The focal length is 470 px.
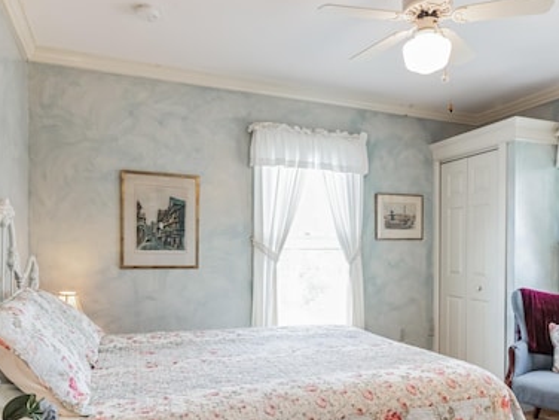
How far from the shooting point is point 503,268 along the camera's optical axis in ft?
12.6

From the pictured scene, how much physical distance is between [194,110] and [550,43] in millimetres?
2646

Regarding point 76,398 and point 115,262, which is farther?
point 115,262

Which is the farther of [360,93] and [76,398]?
[360,93]

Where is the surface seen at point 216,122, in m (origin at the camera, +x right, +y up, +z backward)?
(-0.51, 0.71, -3.97)

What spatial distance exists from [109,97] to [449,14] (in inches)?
99.0

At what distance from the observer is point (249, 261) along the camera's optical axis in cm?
398

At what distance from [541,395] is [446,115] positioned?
282cm

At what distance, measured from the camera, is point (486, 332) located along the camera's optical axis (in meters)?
3.97

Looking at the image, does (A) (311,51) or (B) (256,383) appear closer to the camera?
(B) (256,383)

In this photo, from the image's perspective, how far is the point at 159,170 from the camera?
3.79 metres

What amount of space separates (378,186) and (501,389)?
264 cm

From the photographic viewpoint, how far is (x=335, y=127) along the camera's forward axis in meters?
4.37

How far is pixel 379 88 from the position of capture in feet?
13.6

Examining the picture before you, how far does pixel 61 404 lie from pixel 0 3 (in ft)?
7.26

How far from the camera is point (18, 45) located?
3.18 meters

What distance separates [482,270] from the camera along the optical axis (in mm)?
4085

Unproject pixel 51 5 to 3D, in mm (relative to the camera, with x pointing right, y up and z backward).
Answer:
(-1322, 1182, -2889)

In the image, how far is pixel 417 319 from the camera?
14.9 feet

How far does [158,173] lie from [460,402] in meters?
2.74

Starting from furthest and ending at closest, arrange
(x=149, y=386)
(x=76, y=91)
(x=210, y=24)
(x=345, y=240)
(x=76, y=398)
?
(x=345, y=240) → (x=76, y=91) → (x=210, y=24) → (x=149, y=386) → (x=76, y=398)

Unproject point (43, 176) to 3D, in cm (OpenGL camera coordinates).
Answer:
(-171, 24, -354)

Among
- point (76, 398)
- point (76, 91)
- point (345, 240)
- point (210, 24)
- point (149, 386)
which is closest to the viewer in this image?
point (76, 398)
